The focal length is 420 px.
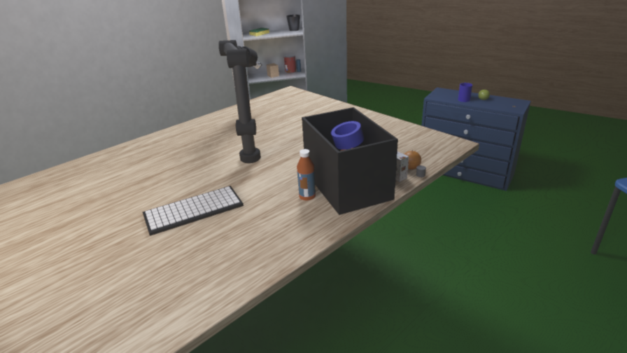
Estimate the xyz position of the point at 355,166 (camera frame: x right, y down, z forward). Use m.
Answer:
(0.124, -0.030, 1.244)

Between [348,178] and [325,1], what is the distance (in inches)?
60.42

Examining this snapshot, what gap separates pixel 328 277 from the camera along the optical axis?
7.351ft

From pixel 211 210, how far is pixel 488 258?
5.433 ft

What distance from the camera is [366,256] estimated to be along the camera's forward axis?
2369 mm

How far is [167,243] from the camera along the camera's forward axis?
122.9 cm

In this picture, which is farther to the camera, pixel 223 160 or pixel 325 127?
pixel 223 160

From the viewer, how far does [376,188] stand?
4.318 ft

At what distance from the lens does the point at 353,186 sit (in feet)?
4.193

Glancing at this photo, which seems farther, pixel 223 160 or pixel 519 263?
pixel 519 263

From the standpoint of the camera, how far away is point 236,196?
1.405 m

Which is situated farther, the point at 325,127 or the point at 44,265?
the point at 325,127

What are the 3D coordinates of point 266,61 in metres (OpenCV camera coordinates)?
(-0.313, -0.764, 2.767)

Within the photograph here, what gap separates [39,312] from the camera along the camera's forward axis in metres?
1.021

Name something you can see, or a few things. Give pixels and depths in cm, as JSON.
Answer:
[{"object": "keyboard", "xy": [191, 210], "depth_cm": 134.6}, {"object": "bottle", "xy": [306, 176], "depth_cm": 134.2}]

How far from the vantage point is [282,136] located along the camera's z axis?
1835 millimetres

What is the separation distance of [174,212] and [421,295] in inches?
52.82

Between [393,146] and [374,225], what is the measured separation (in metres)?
1.412
